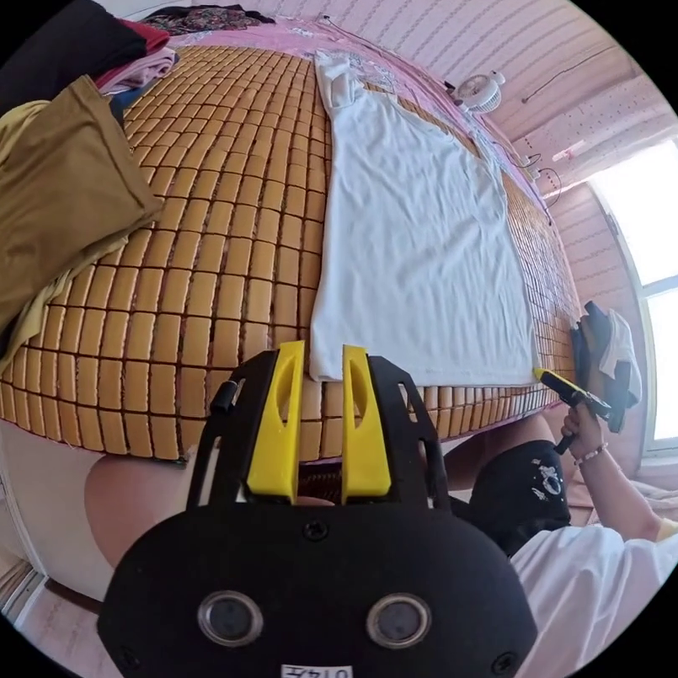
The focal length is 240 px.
Need the camera-distance difference: the spot at pixel [473, 339] minus the spot at pixel [210, 157]. I need it in cm. No need to be exact. 12cm
50cm: is the spot at pixel [443, 371] farther than that from the camera? no
How far is the spot at pixel [470, 287] to the spot at pixel [473, 339] in cm? No need to be exact. 8cm
Tell me how far into the scene the spot at pixel [233, 213] sits, measured from the camera. I need it in cm. No need to be exact. 20cm
Along the viewing direction, how far away is the spot at pixel [510, 410] in cm? No need to be exact. 35cm
what depth is the spot at pixel [470, 287] at
I need it in cm. No need to be exact. 34cm
How far is the spot at pixel [210, 157] to the spot at pixel [508, 301] in cm? No need to be exact. 53cm
